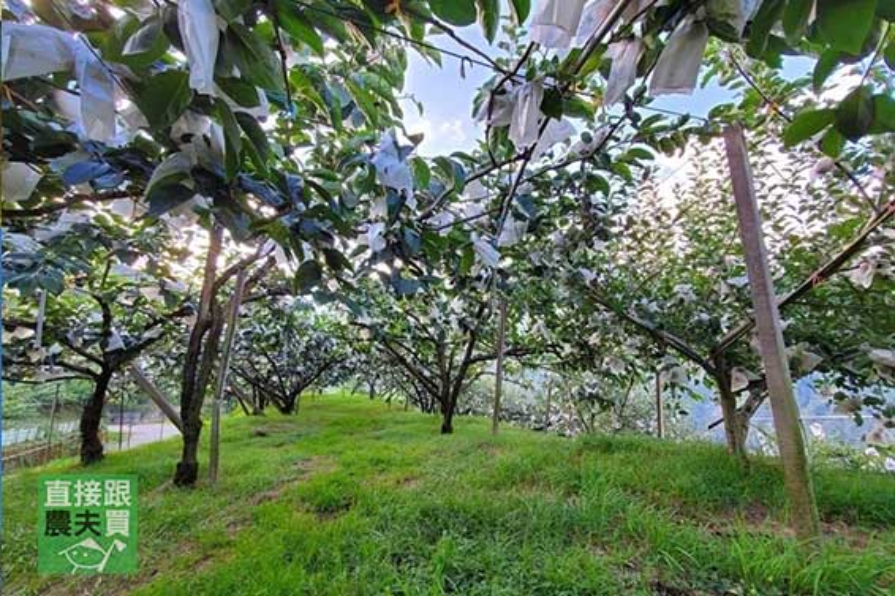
Prompt: Next: overall length of the wooden stake located at (772, 343). I need it in m. A rough figure will do.
Response: I'd put the wooden stake located at (772, 343) at 2.3 metres.

